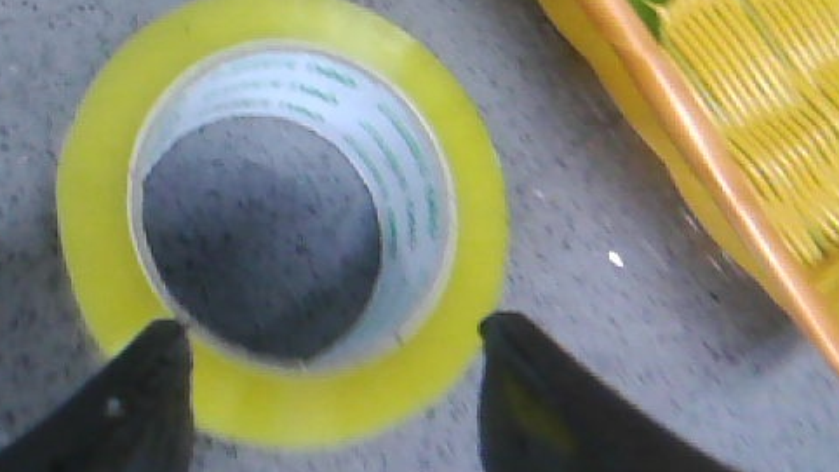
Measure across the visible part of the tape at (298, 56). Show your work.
Real span ≈ 11.1 cm
Opposite edges: (101, 71), (469, 361)
Span in pixels = √((469 - 101)² + (361 - 71)²) = 469 px
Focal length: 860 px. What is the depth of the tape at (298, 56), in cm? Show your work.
Distance = focal length · real span / span in pixels = 860 · 11.1 / 469 = 20.4 cm
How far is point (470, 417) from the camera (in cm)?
25.2
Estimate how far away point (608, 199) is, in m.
0.283
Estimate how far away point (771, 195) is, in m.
0.292
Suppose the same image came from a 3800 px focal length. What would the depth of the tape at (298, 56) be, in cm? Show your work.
Distance = focal length · real span / span in pixels = 3800 · 11.1 / 469 = 89.9 cm
